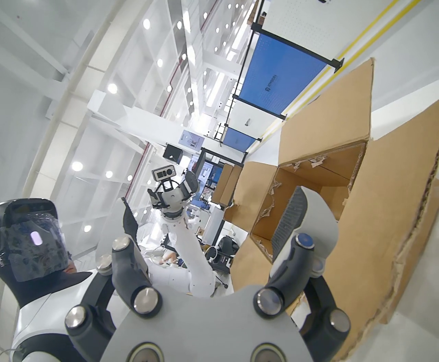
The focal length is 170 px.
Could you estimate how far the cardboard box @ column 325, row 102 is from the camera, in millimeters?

310mm

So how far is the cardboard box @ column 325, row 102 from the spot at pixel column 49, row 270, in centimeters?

72.6cm

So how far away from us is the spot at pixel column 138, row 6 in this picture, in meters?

3.181m

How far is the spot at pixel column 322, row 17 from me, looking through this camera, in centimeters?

149.8cm

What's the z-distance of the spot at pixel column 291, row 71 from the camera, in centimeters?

229.3cm

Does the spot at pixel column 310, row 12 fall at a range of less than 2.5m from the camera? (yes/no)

yes

